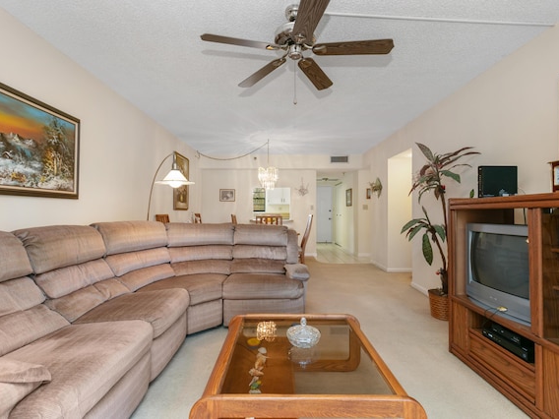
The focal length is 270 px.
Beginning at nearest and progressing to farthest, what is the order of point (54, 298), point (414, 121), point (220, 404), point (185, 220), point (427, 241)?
point (220, 404)
point (54, 298)
point (427, 241)
point (414, 121)
point (185, 220)

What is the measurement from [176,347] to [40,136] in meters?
1.98

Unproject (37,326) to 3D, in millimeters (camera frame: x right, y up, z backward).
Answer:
(-1311, -633, -1502)

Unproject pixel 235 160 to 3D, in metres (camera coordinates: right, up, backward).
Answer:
(-1.06, 1.19, -6.70)

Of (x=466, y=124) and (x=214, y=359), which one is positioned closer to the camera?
(x=214, y=359)

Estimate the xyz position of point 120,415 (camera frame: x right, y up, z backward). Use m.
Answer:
(-0.79, -1.03, -1.38)

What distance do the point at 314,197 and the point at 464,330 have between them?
4983mm

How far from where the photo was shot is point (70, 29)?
2.08 meters

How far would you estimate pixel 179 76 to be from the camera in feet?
9.24

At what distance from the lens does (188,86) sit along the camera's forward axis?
304cm

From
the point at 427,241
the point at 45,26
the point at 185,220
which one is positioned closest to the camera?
the point at 45,26

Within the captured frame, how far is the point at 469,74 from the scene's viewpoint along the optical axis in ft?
8.86

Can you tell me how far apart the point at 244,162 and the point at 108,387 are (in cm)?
580

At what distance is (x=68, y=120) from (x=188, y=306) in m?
1.97

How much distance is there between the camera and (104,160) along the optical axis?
119 inches

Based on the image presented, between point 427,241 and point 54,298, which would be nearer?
point 54,298

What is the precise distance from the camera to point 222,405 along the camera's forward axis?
3.42 ft

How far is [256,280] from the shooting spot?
2.77m

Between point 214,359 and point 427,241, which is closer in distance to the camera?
point 214,359

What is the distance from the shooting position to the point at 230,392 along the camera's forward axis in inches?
45.8

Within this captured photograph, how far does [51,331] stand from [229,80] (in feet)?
8.45

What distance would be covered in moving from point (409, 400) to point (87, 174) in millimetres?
3156

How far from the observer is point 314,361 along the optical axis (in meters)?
1.48
